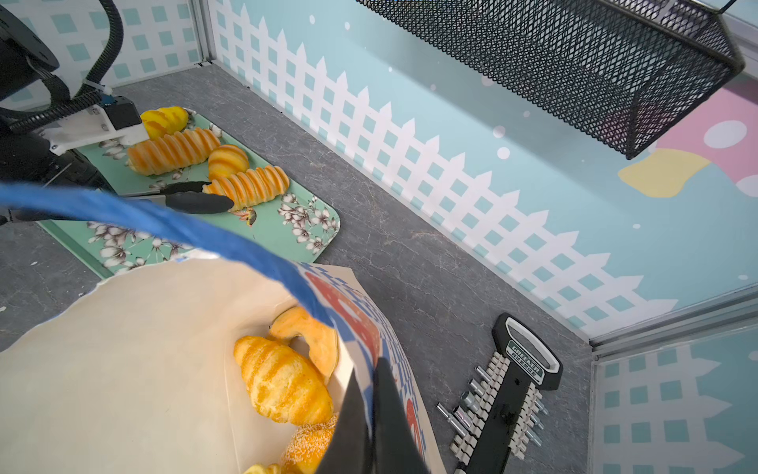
<question>Relative position in the image: is the croissant-like roll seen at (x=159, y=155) right or left of the mint-green floral tray seen at (x=293, y=224)?</question>
<answer>left</answer>
<question>Would a person carrying the yellow bun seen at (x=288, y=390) over to the croissant-like roll have to move it toward the right or the left side of the photo?</question>
<answer>left</answer>
<question>To head to the yellow bun, should the croissant-like roll move down or up in the image?</question>
<answer>down</answer>
<question>If someone slid the mint-green floral tray seen at (x=293, y=224) over to the yellow bun, would it travel up or down in the frame?</question>
<answer>down</answer>
<question>The yellow bun doesn't move, so does the croissant-like roll have to travel farther from the camera or closer to the camera to get to it?</question>
<answer>closer</answer>
